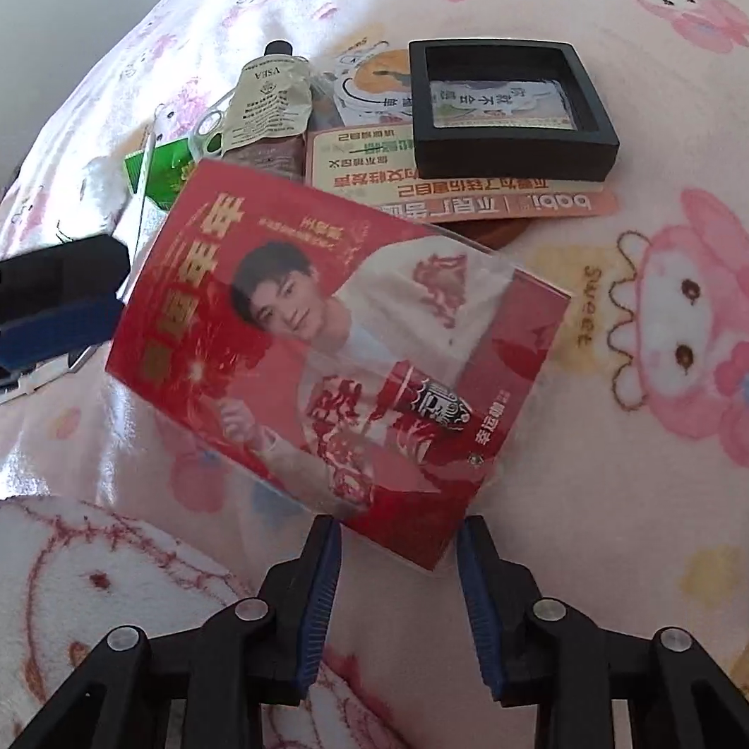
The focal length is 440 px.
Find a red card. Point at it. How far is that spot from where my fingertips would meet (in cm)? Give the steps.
Where the fingertips would meet: pixel (400, 529), depth ~ 12.9 cm
Red card: pixel (332, 356), depth ~ 11.4 cm
Ahead = object depth - fingertip depth = 11.4 - 12.9 = -1.5 cm
Right of the fingertips ~ -1.8 cm
Down from the fingertips ~ -5.1 cm
Distance = sqrt(ahead**2 + right**2 + down**2) = sqrt((-1.5)**2 + (-1.8)**2 + (-5.1)**2) = 5.6 cm
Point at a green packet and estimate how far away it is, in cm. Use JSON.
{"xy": [166, 169], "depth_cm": 19.8}
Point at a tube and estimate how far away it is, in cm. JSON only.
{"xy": [265, 105], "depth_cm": 13.7}
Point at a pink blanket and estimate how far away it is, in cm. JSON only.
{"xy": [685, 497], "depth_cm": 10.0}
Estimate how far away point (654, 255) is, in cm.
11.4
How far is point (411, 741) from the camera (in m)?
0.12
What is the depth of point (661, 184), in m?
0.12
